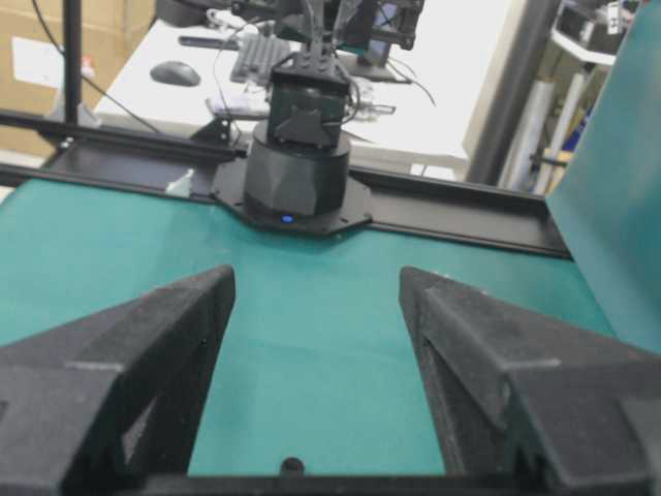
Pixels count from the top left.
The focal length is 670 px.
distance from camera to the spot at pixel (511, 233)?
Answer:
0.9 m or so.
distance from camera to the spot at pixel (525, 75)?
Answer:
2.6 m or so.
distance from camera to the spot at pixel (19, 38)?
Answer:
2.3 m or so.
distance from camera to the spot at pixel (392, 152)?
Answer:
1.2 m or so.
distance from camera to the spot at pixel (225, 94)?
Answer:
1.3 m or so.
